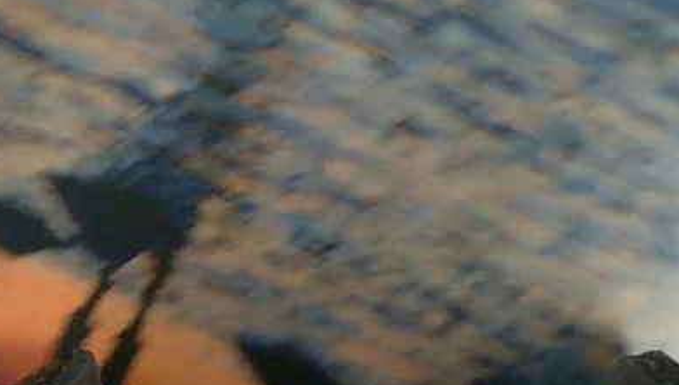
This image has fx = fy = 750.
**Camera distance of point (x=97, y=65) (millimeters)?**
97

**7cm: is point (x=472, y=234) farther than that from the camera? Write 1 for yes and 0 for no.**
1

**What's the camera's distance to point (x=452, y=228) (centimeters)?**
9.8

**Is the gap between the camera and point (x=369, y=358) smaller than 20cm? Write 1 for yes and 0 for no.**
1

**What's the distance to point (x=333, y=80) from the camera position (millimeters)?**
97

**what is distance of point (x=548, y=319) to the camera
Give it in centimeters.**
9.9

